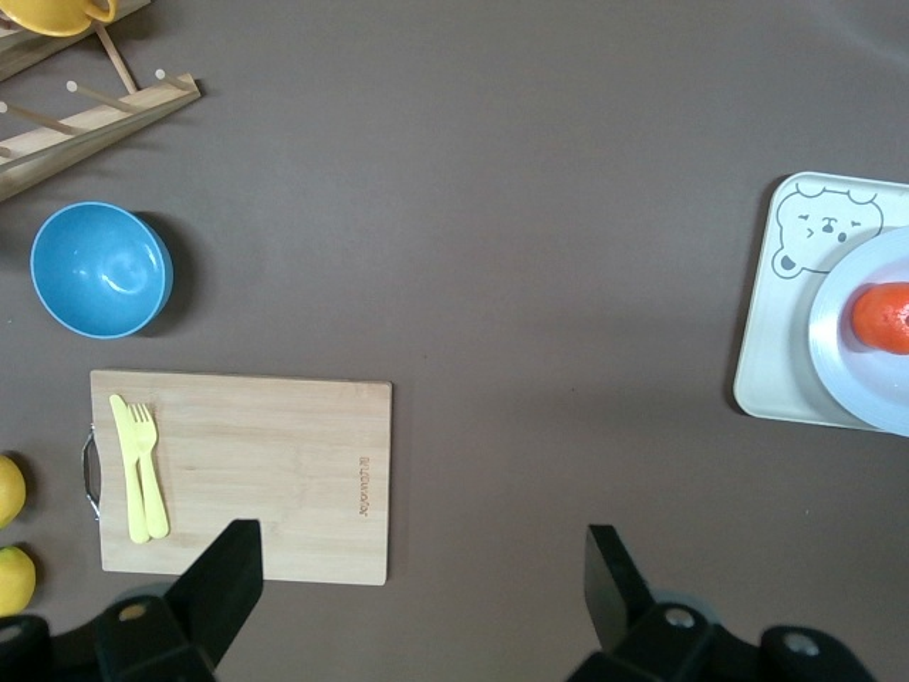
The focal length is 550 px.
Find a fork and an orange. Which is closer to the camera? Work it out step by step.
Fork: pixel (147, 434), depth ~ 60.4 cm
Orange: pixel (882, 309), depth ~ 54.6 cm
Comparison: 54.6 < 60.4
Closer to the camera: orange
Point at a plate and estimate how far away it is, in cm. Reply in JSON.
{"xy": [867, 380], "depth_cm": 60.8}
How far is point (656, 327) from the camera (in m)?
0.60
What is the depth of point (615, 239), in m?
0.59
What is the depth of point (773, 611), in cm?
64.9
